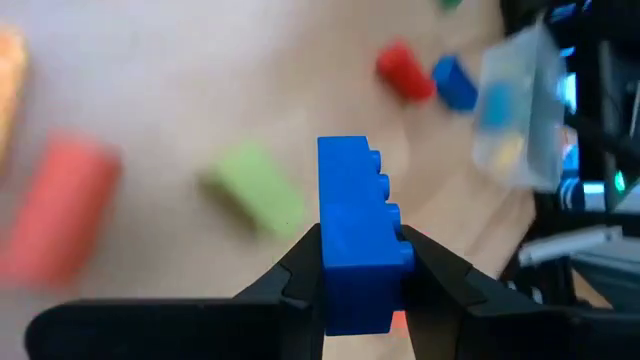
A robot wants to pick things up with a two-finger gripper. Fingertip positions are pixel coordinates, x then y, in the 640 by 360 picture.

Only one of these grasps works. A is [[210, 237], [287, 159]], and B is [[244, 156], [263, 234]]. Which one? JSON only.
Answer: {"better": "A", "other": "finger_hits_object"}

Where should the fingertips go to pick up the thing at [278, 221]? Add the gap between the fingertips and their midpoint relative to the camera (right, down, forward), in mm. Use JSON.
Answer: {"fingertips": [[223, 128], [273, 249]], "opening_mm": 89, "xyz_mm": [-48, 6, 215]}

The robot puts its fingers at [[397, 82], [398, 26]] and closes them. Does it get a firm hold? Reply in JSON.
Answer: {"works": false, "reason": "finger_hits_object"}

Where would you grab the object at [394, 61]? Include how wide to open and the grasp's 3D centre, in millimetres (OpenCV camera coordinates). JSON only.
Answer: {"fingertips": [[384, 41], [403, 113]], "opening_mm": 70, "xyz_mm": [69, -102, 314]}

